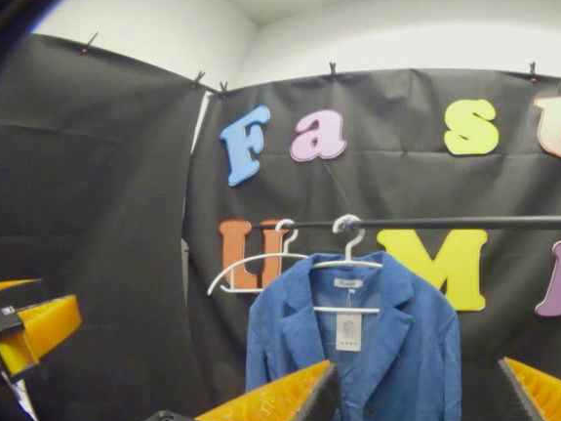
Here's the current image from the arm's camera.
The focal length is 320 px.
Looking at this photo, what's the depth of the surface at (438, 69)? In mm, please. Leave out the unit.
1046
Depth to the surface at (525, 176), please. In mm, please. Leave out the unit.
796
How far into the scene is the surface at (351, 147), counting from the camera? In mm, please. Leave out the unit.
1141
Which is the far one, the surface at (316, 279) or the surface at (442, 29)?
surface at (442, 29)
Can you tell how much farther the camera is from the surface at (244, 57) than from the surface at (268, 244)? In mm, please. Leave out the unit.
972
